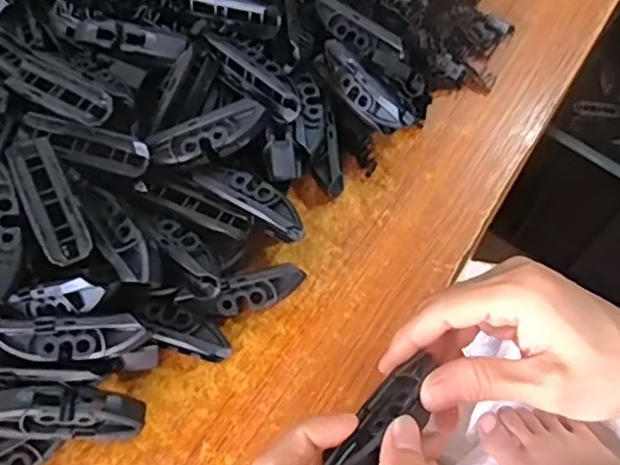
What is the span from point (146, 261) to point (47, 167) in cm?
6.9

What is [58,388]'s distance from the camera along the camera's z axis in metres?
0.308

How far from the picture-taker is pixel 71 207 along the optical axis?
0.304 meters

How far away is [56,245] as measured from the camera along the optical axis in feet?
0.973

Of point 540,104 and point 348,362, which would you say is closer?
point 348,362

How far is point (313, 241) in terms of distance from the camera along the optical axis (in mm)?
366

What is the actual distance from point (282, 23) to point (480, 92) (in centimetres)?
13.8

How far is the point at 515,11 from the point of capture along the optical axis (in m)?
0.428

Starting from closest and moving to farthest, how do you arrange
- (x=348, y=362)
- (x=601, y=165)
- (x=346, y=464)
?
(x=346, y=464) < (x=348, y=362) < (x=601, y=165)

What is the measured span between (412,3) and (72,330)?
29.2cm

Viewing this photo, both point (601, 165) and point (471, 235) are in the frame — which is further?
point (601, 165)

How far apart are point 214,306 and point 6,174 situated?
0.400 feet

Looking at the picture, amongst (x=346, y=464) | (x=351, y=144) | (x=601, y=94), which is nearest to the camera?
(x=346, y=464)

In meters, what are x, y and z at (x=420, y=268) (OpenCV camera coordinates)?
(0.065, 0.021, 0.354)

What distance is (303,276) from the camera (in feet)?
1.133

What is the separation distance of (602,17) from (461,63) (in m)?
0.117

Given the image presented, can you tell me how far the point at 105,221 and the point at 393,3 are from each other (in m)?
0.225

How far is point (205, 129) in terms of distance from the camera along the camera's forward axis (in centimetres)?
34.1

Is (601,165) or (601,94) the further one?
(601,94)

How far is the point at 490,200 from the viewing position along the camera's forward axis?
37.0 cm

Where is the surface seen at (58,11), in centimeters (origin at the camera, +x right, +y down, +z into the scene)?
(-15.7, -13.9, 39.1)

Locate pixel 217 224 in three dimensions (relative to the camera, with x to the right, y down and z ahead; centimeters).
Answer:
(-4.9, -0.4, 33.2)

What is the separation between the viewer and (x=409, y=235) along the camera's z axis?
0.363 m
